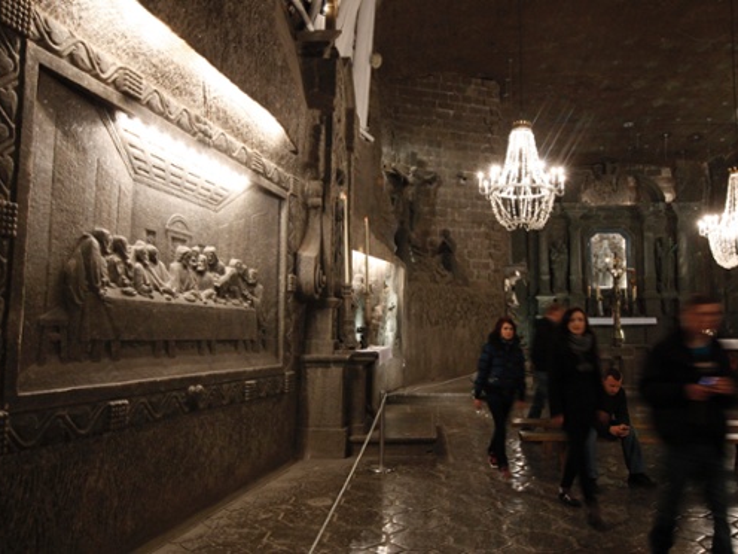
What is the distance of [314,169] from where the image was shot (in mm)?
5749

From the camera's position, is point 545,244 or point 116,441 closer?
point 116,441

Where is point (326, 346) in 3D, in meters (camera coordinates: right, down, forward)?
(-0.41, 0.68, 5.65)

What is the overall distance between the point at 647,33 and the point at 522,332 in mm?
10172

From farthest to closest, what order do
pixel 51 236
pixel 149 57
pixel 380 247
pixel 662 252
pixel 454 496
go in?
pixel 662 252 > pixel 380 247 > pixel 454 496 > pixel 149 57 > pixel 51 236

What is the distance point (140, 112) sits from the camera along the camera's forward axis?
3.38m

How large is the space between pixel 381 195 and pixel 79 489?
8573mm

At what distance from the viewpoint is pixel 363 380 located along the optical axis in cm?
589

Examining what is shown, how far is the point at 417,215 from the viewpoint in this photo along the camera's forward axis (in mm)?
12519

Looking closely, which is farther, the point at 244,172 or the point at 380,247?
the point at 380,247

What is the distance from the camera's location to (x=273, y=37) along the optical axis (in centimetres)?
477

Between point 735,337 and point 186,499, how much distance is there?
745 inches

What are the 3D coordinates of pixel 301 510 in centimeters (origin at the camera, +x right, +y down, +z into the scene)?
(-46, 161, 397)

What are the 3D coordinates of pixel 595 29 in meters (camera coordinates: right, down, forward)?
(4.55, -4.97, 11.27)

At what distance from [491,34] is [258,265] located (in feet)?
29.4

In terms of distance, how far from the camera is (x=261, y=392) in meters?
4.73

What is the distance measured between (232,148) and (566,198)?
19.0 metres

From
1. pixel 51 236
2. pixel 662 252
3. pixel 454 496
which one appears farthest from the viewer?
pixel 662 252

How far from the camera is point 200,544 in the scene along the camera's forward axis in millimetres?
3380

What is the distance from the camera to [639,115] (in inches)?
638

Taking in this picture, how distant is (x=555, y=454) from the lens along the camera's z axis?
5.64 meters

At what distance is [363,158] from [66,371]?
7361 mm

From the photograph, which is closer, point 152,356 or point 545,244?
point 152,356
